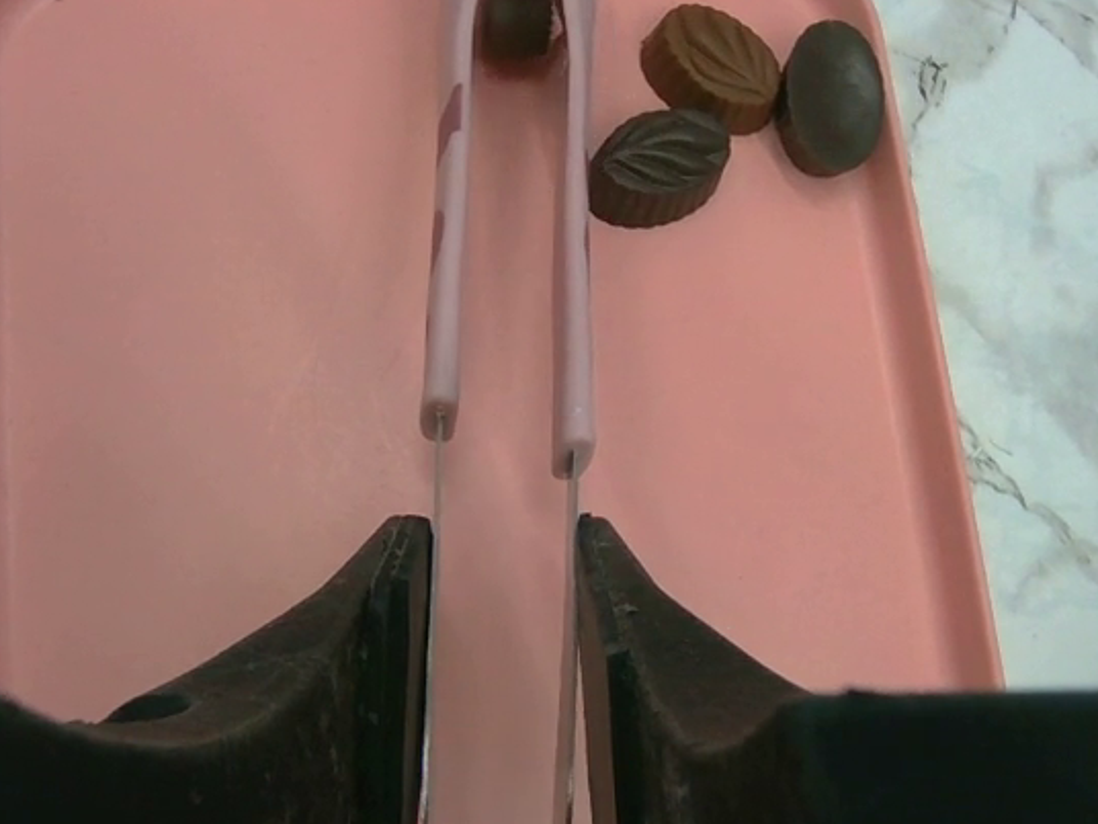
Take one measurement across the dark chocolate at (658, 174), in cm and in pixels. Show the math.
Physical size: about 2.5 cm
Edge pixels: (658, 111), (658, 224)
Apparent size = 224 - 111 = 113 px
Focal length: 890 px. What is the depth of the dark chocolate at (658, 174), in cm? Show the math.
Distance = focal length * physical size / apparent size = 890 * 2.5 / 113 = 19.7 cm
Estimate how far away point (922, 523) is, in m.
0.213
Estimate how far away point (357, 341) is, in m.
0.202
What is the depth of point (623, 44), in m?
0.222
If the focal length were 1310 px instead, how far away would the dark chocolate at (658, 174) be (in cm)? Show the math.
Distance = focal length * physical size / apparent size = 1310 * 2.5 / 113 = 29.0 cm
